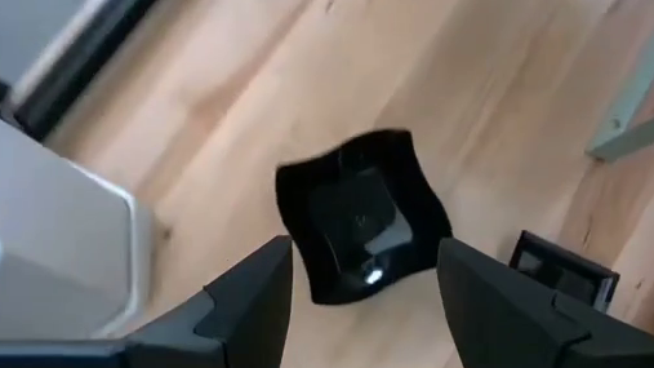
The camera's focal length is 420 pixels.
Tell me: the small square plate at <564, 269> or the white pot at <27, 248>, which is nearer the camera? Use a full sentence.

Between the small square plate at <564, 269> and the white pot at <27, 248>, the one closer to the camera is the white pot.

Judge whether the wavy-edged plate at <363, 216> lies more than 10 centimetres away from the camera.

Yep

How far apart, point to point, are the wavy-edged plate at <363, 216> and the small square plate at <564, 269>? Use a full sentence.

Taking depth into account, the wavy-edged plate at <363, 216> and the small square plate at <564, 269> are 13.0 centimetres apart.

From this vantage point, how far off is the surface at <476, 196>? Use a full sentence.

The photo places the surface at <476, 196> at a depth of 27.8 centimetres.

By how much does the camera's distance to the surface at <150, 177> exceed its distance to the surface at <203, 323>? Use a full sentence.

Behind the surface at <203, 323>, at a greater camera distance, sits the surface at <150, 177>, by 23.3 centimetres.

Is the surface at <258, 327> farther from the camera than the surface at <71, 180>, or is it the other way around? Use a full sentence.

Comparing the surface at <71, 180> and the surface at <258, 327>, the more distant object is the surface at <71, 180>.

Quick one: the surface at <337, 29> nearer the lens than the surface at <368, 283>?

Nope

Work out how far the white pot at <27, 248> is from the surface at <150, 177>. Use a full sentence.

The 3D distance between the white pot at <27, 248> and the surface at <150, 177> comes to 14.0 centimetres.

